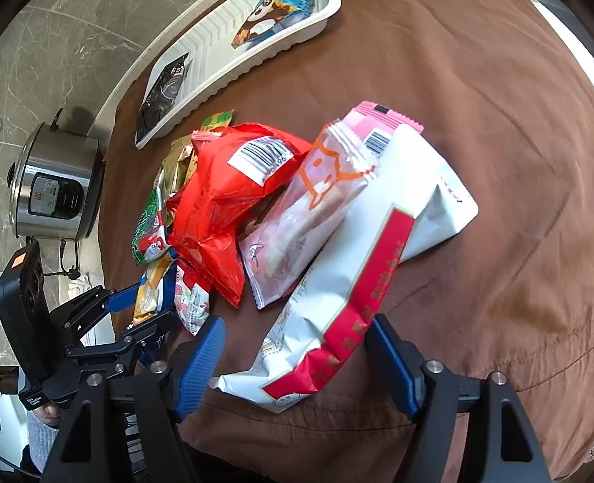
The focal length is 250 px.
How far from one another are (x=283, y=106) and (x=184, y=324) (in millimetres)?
187

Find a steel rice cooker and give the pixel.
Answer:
[51, 185]

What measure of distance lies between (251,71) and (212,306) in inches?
8.49

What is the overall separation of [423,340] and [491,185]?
9.1 cm

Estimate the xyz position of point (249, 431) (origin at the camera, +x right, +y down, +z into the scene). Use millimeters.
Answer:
(-38, 152, 149)

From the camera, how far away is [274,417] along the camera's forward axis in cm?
14.1

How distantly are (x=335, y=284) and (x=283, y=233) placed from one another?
0.032 meters

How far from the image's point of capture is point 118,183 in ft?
0.977

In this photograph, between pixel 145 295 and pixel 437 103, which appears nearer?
pixel 437 103

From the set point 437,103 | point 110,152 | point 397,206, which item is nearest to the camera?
point 397,206

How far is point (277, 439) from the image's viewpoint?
13.7cm

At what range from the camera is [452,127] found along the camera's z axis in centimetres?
10.8

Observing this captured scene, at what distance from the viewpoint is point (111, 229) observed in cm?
29.0

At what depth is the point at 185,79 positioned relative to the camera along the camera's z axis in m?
0.252

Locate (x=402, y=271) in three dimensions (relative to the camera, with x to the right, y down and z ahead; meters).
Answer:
(0.055, 0.015, 0.117)

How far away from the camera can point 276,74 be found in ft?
0.573

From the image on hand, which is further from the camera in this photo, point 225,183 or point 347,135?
point 225,183

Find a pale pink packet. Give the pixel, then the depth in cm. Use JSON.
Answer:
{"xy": [314, 213], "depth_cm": 9.8}

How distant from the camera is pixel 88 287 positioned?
0.366m
